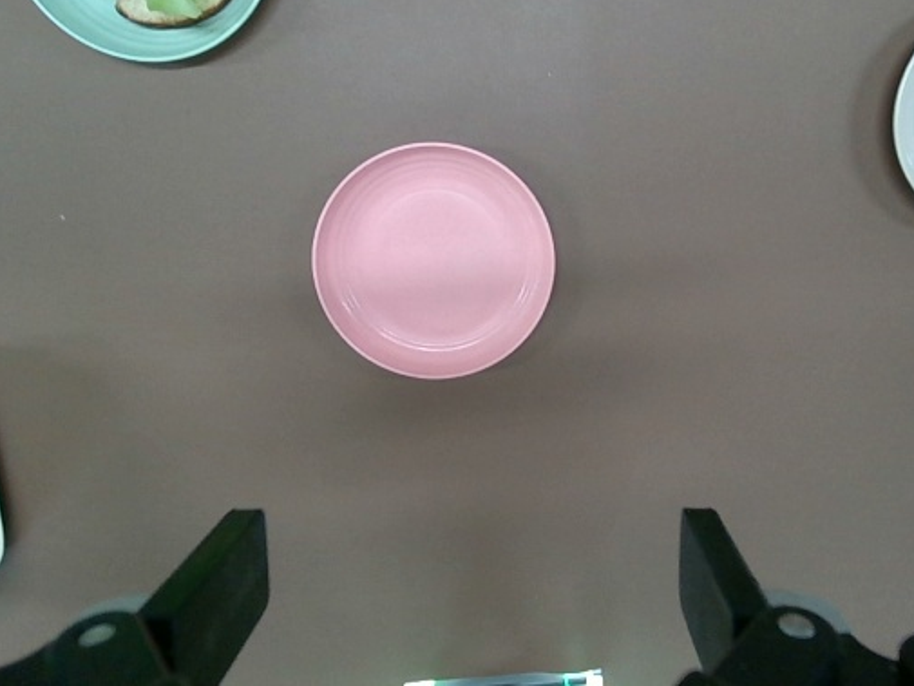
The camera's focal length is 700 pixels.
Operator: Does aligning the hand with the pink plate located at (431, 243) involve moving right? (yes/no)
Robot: no
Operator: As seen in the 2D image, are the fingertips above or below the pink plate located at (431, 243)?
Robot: below
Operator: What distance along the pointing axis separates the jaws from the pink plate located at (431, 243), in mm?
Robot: 436 millimeters
